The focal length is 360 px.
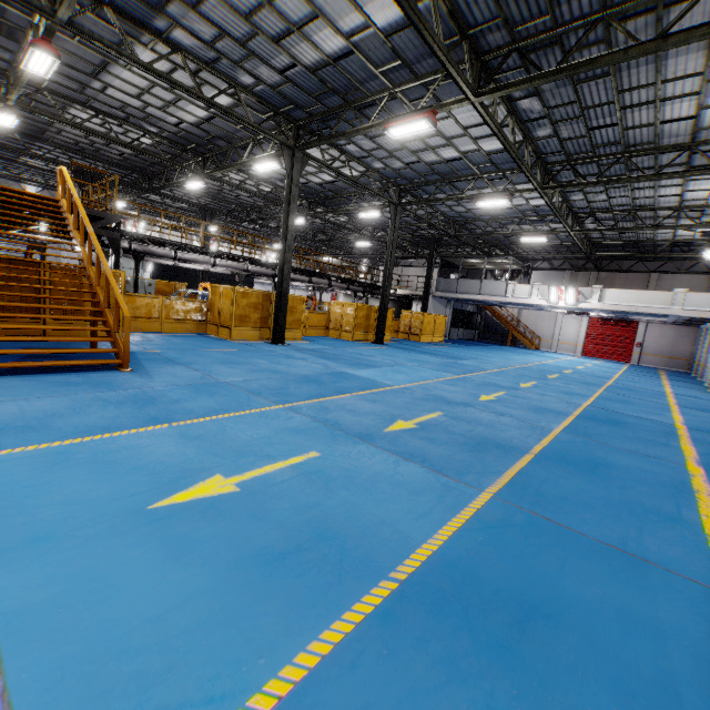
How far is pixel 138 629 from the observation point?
6.73ft

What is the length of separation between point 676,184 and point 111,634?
23036 mm

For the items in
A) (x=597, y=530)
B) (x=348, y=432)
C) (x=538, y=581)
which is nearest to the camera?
(x=538, y=581)

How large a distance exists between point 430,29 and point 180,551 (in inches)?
411

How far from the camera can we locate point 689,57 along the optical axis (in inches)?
351

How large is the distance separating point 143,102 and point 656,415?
21264 millimetres

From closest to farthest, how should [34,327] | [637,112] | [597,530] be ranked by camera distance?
[597,530] < [34,327] < [637,112]

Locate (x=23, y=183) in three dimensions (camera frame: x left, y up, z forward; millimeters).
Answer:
(28232, 14613, 30266)

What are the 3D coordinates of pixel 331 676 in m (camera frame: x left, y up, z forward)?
(0.13, -1.74, 1.93)

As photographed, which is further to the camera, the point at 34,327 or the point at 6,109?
the point at 6,109

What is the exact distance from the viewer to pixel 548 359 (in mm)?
24875

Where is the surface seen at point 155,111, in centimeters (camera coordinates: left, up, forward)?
(848, 1037, 1512)

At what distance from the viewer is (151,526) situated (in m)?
2.94

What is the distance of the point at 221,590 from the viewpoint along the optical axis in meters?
2.39

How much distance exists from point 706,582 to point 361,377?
7886 mm

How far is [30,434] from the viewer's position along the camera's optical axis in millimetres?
4301

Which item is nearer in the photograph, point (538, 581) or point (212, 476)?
point (538, 581)

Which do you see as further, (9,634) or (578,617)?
(578,617)

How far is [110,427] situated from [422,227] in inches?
1133

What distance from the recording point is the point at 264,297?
16016 mm

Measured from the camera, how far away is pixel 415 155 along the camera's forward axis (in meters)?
16.2

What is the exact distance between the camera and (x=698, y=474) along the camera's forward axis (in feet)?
18.8

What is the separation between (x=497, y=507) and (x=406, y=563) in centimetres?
156
